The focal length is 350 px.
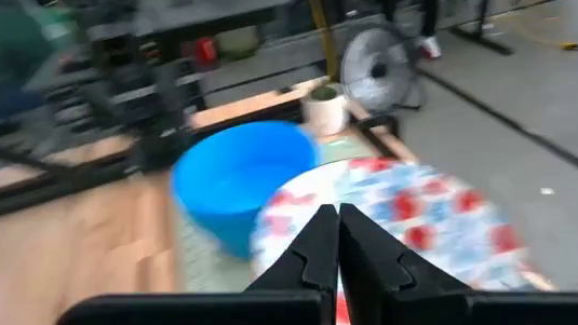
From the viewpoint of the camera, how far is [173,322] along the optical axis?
0.120ft

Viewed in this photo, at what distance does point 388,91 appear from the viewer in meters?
2.121

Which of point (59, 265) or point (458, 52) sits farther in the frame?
point (458, 52)

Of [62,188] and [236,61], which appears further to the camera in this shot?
[236,61]

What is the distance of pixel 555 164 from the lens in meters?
1.738

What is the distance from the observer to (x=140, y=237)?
0.549 m

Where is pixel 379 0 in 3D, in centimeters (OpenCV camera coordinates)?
(67.2, -120.0, 255.5)

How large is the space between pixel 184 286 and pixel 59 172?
1.205 ft

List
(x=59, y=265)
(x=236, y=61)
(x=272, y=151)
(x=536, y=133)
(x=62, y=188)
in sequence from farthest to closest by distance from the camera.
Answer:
1. (x=236, y=61)
2. (x=536, y=133)
3. (x=62, y=188)
4. (x=59, y=265)
5. (x=272, y=151)

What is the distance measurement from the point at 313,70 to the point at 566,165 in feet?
6.615

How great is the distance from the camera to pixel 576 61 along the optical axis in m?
2.558

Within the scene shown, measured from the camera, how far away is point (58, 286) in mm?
497

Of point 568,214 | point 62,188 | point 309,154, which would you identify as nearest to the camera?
point 309,154

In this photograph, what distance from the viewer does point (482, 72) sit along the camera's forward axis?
8.718 ft

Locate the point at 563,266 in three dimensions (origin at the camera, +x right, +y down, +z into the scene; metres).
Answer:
(1.050, 0.397, 1.289)

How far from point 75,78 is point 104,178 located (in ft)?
1.676

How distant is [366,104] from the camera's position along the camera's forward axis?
7.030 feet

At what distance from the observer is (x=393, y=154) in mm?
591

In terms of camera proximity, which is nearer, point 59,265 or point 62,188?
point 59,265

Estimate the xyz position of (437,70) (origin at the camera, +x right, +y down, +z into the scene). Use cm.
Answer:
(121.5, -75.4, 282.0)

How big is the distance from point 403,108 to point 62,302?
227.1 centimetres

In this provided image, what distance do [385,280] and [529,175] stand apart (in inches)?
80.13

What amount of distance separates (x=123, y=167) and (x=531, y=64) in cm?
305.0
